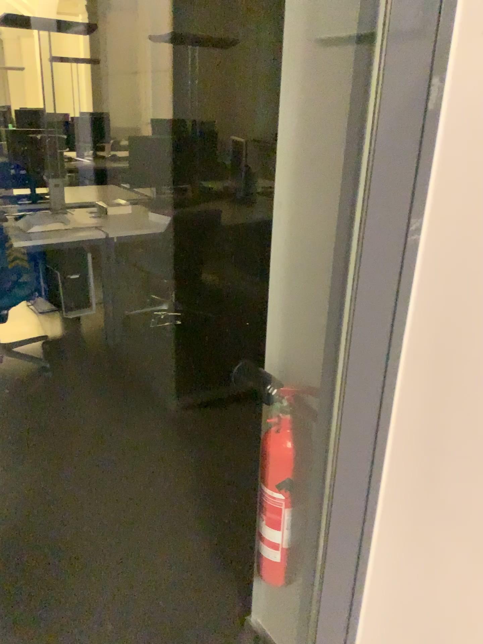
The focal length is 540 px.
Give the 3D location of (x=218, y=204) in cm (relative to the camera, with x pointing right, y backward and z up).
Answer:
(-18, -438, 91)

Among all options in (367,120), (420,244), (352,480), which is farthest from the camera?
(352,480)

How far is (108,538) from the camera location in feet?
6.38

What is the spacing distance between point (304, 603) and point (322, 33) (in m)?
1.10

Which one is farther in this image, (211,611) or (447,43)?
(211,611)

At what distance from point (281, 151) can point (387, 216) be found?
377mm

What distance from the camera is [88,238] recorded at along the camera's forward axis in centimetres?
318

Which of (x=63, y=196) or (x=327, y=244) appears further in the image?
(x=63, y=196)

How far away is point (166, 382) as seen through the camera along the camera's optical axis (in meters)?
3.06

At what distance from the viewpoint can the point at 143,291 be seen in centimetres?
392

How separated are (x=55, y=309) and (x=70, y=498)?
1.62 meters

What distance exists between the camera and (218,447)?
8.17 feet

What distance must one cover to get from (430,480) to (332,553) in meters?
0.24

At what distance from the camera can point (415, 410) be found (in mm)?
910

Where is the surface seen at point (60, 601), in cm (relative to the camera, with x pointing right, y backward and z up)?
(-57, -169, -90)

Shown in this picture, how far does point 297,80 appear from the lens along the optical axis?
1002mm

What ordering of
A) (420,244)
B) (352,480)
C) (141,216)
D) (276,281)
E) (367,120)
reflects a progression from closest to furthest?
(367,120) < (420,244) < (352,480) < (276,281) < (141,216)

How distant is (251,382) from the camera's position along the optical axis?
3084 millimetres

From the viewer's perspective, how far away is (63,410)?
275cm

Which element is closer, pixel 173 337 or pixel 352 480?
pixel 352 480

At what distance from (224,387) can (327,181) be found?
2148 mm

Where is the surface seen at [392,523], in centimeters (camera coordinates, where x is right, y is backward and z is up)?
(28, -100, -39)

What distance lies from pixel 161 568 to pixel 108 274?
6.33 ft
